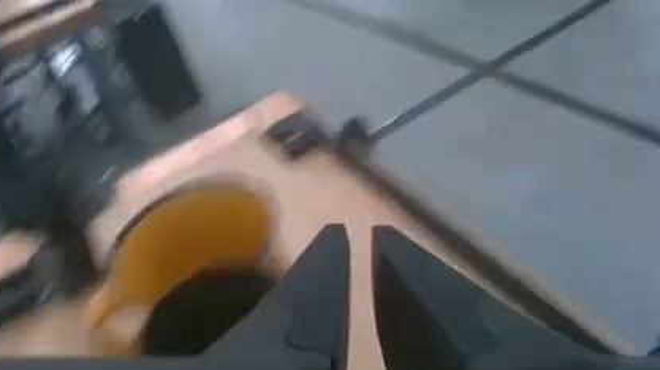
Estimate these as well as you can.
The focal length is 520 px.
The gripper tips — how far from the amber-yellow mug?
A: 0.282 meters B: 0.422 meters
A: 0.282 meters
